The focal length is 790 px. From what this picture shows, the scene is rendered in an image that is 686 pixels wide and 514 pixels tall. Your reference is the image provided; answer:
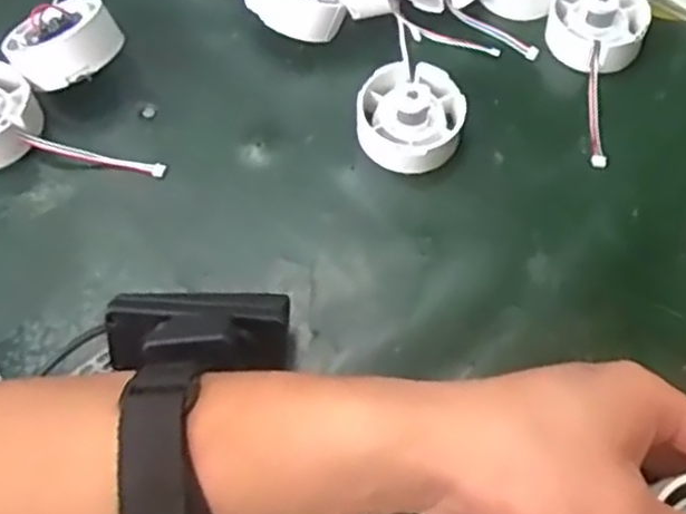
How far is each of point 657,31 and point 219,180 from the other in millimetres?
262

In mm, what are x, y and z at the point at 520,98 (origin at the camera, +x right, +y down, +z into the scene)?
(98, -88, 422)

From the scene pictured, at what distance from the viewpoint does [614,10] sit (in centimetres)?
41.0

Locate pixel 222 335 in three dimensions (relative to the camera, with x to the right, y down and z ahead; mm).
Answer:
(-45, 28, 308)

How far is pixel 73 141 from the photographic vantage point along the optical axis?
0.414 meters

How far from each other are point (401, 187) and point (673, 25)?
0.193 m

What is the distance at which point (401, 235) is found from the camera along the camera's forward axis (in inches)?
15.03

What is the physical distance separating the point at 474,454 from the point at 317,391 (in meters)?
0.057

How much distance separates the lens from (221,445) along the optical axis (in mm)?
274

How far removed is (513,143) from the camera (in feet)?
1.339

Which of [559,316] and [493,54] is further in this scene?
[493,54]

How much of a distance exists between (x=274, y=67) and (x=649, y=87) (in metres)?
0.208

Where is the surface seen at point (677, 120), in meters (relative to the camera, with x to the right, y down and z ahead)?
(0.181, -0.073, 0.407)

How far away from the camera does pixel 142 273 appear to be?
1.241 ft

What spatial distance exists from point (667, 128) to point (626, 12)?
0.241ft

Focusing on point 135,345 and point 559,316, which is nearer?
point 135,345

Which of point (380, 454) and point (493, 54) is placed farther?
point (493, 54)

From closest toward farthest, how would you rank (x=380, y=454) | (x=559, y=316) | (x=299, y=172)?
(x=380, y=454)
(x=559, y=316)
(x=299, y=172)

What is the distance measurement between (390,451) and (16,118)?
26.0cm

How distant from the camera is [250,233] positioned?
0.386 m

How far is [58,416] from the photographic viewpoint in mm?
284

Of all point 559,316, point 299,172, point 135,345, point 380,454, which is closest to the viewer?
point 380,454

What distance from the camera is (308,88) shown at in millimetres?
424
